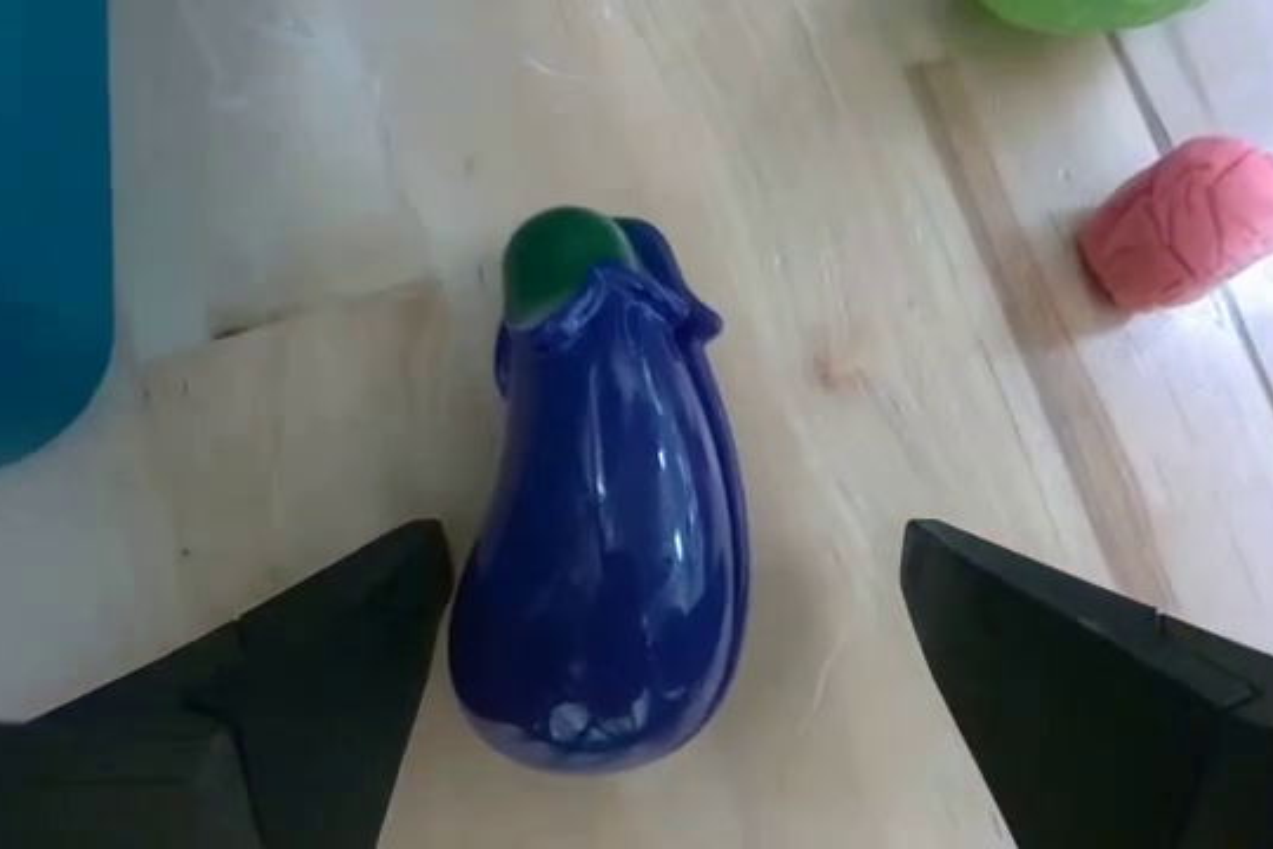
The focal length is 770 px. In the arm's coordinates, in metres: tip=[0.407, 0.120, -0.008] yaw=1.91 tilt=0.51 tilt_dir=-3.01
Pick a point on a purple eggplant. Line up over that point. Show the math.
Purple eggplant: pixel (597, 555)
Going straight down, the gripper lands at: (695, 554)
Error right in the picture ≈ -0.015 m
Error up in the picture ≈ 0.001 m
Picture right, in the arm's axes = (cos(yaw), sin(yaw)) = (cos(1.91), sin(1.91)) = (-0.333, 0.943)
Picture up, in the arm's axes = (-sin(yaw), cos(yaw)) = (-0.943, -0.333)
Move = error right · picture right + error up · picture up = -0.015 · (-0.333, 0.943) + 0.001 · (-0.943, -0.333) = (0.004, -0.014) m
New position = tip + move = (0.407, 0.120) + (0.004, -0.014) = (0.411, 0.106) m
Length of the move = √(0.004² + (-0.014)²) = 0.015 m
Lined up before moving (within 0.02 m)? 0.015 < 0.02, so yes
